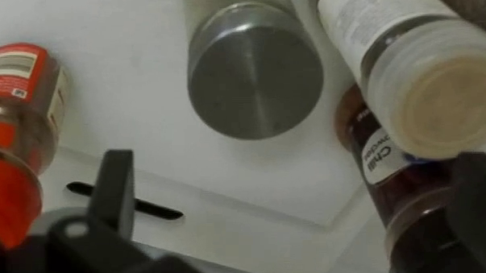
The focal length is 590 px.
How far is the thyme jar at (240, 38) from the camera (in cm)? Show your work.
Real size ≈ 4.2 cm
Opposite edges: (187, 65), (296, 11)
Apparent size = √((296 - 187)² + (65 - 11)²) = 122 px
Distance from the camera = focal length · real size / apparent size = 590 · 4.2 / 122 = 20.3 cm
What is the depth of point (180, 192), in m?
0.346
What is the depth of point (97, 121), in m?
0.316
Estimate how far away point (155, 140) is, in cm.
32.4
